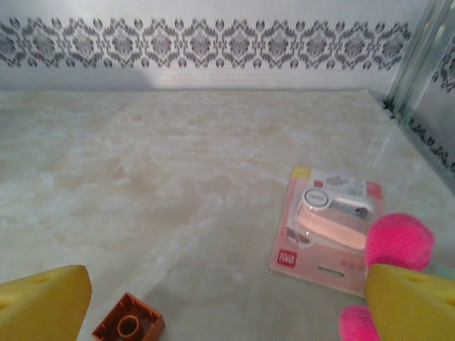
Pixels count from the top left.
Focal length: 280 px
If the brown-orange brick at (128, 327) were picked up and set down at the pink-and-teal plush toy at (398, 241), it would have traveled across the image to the right.
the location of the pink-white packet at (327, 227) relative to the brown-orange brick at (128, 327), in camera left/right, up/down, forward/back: 15 centimeters to the right, 5 centimeters up and 6 centimeters forward
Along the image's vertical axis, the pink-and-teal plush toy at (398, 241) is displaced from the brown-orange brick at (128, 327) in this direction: up.
